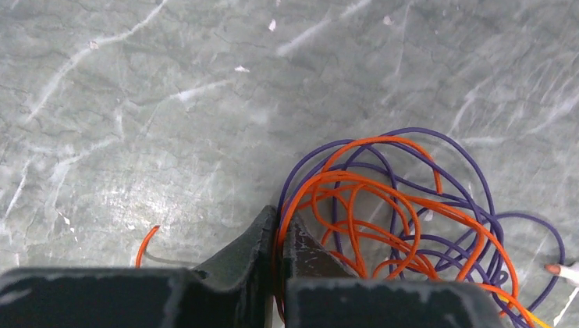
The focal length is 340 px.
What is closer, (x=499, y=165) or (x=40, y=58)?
(x=40, y=58)

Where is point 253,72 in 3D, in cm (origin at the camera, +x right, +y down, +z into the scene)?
(-1.5, -3.7, 13.8)

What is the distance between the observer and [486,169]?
0.156 metres

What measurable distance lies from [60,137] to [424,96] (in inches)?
6.03

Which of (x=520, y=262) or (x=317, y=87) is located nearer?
(x=317, y=87)

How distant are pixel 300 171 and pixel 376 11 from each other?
73 millimetres

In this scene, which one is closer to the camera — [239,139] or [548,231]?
[239,139]

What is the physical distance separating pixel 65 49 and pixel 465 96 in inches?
6.47

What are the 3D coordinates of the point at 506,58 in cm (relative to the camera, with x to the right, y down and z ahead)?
(9.4, -4.6, 14.4)

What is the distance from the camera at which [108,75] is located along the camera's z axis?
0.134 metres

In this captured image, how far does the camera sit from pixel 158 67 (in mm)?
135

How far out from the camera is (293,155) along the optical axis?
14.7 centimetres

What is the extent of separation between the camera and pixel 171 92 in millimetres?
137

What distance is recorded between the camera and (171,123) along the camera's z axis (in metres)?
0.140

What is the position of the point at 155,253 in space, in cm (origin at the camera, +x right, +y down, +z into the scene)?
(-6.1, 4.1, 15.3)

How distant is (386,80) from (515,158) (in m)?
0.074

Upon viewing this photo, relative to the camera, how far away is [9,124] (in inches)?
5.33

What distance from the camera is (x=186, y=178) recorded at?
0.479ft

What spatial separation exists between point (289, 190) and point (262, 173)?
1.4 cm

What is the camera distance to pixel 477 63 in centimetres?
14.4

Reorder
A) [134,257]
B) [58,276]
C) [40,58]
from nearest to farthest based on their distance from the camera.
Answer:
[58,276] < [40,58] < [134,257]

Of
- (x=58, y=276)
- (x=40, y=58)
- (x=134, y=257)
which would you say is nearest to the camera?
(x=58, y=276)

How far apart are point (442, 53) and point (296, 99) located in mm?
65
